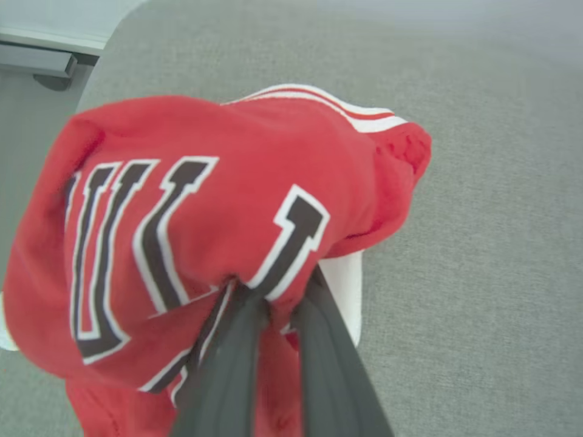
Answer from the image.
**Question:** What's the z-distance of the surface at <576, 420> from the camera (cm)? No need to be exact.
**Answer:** 19

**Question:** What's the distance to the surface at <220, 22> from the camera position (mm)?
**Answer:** 244

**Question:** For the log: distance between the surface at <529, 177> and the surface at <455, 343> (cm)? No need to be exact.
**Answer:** 13

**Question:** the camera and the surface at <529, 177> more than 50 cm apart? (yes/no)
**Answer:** No

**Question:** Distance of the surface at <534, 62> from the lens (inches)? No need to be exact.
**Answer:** 10

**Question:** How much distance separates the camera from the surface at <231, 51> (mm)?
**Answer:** 233

